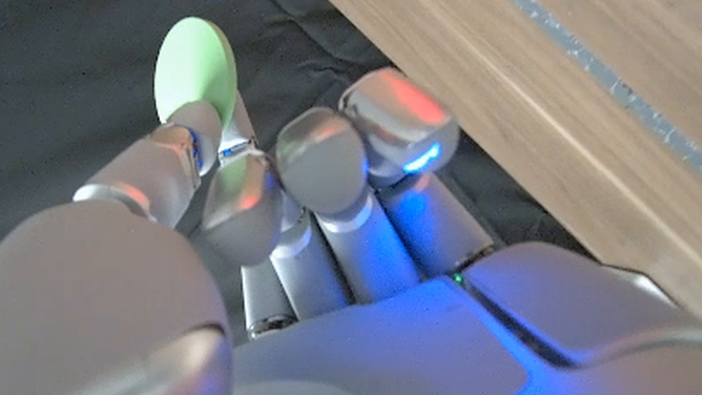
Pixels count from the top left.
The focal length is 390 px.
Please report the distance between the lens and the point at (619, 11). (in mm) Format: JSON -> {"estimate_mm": 304}
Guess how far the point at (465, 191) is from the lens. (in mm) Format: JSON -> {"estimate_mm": 654}
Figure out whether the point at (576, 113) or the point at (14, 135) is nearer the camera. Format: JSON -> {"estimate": "point at (576, 113)"}
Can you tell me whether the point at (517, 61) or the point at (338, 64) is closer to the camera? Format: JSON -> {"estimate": "point at (517, 61)"}
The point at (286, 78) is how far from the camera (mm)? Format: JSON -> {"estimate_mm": 643}
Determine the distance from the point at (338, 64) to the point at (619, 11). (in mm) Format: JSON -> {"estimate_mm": 411}
